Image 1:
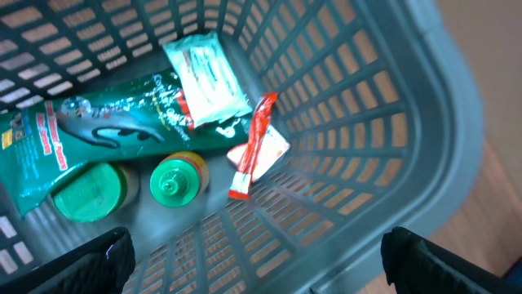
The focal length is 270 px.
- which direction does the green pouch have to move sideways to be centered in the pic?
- right
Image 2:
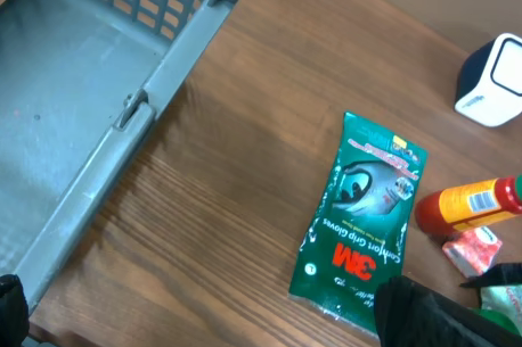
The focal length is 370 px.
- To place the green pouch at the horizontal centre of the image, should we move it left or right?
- left
